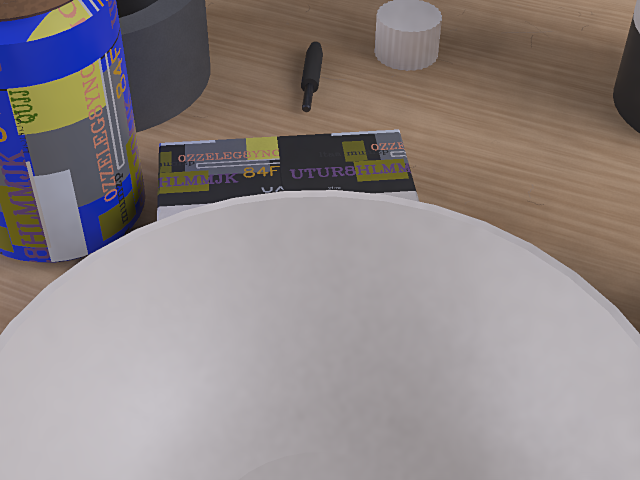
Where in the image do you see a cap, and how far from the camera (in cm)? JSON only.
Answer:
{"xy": [407, 34], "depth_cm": 43.3}

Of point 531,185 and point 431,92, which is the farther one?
point 431,92

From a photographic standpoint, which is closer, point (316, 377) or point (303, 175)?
point (316, 377)

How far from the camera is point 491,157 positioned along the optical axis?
15.71 inches

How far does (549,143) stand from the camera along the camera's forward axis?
40.6cm

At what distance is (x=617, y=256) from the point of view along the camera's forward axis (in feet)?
1.169

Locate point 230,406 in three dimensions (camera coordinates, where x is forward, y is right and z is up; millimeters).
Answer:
(291, -27, -51)

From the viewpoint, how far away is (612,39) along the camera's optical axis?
0.468m

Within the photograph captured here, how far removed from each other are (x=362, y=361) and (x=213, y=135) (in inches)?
5.92

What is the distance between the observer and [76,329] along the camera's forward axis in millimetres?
264

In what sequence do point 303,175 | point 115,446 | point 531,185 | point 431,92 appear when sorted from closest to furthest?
point 115,446
point 303,175
point 531,185
point 431,92

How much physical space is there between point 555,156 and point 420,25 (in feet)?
0.295

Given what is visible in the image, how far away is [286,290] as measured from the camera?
0.296m

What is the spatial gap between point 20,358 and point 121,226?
0.359ft

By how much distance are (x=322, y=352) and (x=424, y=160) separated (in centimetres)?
12.8

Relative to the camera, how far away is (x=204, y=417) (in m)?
0.287

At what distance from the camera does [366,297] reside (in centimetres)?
29.6

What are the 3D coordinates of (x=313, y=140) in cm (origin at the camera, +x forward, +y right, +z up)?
(35.9, -0.2, 3.8)
